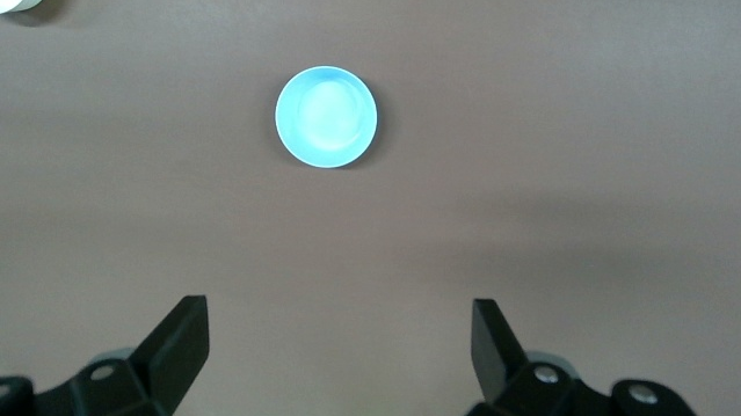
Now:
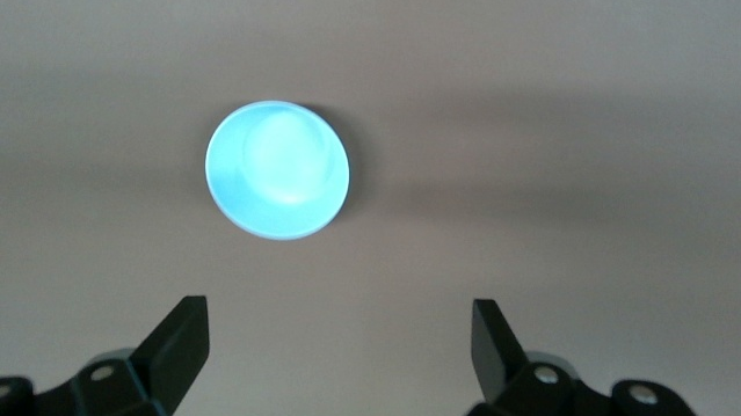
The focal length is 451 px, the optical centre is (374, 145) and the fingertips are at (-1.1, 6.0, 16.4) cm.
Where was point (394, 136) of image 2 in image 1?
[409, 101]
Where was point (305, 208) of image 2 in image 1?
[341, 151]
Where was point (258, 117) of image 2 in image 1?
[313, 81]
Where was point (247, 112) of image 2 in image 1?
[309, 74]
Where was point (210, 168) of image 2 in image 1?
[278, 113]
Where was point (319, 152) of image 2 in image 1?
[353, 113]
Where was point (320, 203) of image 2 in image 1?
[351, 147]
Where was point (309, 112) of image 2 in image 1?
[351, 76]
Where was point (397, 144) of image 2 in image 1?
[410, 107]
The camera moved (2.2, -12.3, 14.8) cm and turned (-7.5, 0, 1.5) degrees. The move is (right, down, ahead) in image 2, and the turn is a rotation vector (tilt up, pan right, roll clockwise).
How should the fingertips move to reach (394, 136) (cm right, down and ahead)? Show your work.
In image 1: (409, 101)
Lens distortion: small
With the camera's turn undone = (409, 101) rotated by (7.5, 0, -1.5) degrees = (408, 39)
Shift in y = 39 - 136 = -97 px
Pixels from centre = 39 - 145 = -106 px
Depth = (focal length × move down - pixels from centre × move ahead) / shift = (451 × (-12.3) - (-106) × 14.8) / (-97) = (-5547.3 - (-1568.8)) / (-97) = -3978.5 / (-97) = 41.0 cm
Right of the camera = (x - centre x) × depth / focal length = (394 - 374) × 41.0 / 451 = 1.8 cm
Down from the camera = (y - centre y) × depth / focal length = (136 - 145) × 41.0 / 451 = -0.8 cm
Offset = (right, down, depth) - fingertips = (1.8, -0.8, 41.0) - (-1.1, 6.0, 16.4) = (2.9, -6.8, 24.6) cm
Is that point where the fingertips would close? no
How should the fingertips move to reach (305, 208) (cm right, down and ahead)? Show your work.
In image 1: (341, 151)
Lens distortion: small
With the camera's turn undone = (341, 151) rotated by (7.5, 0, -1.5) degrees = (340, 93)
Shift in y = 93 - 208 = -115 px
Pixels from centre = 93 - 145 = -52 px
Depth = (focal length × move down - pixels from centre × move ahead) / shift = (451 × (-12.3) - (-52) × 14.8) / (-115) = (-5547.3 - (-769.6)) / (-115) = -4777.7 / (-115) = 41.5 cm
Right of the camera = (x - centre x) × depth / focal length = (305 - 374) × 41.5 / 451 = -6.3 cm
Down from the camera = (y - centre y) × depth / focal length = (208 - 145) × 41.5 / 451 = 5.8 cm
Offset = (right, down, depth) - fingertips = (-6.3, 5.8, 41.5) - (-1.1, 6.0, 16.4) = (-5.2, -0.2, 25.1) cm
Is that point where the fingertips would close? no
